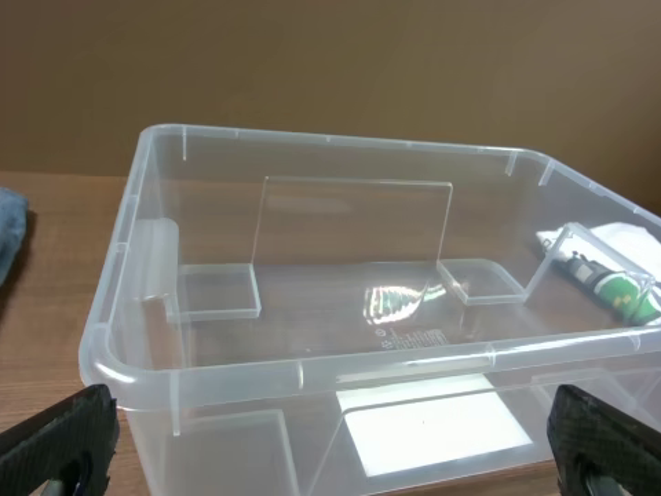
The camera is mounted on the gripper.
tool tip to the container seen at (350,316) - 30.4 centimetres
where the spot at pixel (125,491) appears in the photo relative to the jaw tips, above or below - below
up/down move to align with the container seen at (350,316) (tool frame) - 15.6 centimetres down
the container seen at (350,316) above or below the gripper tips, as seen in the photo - above
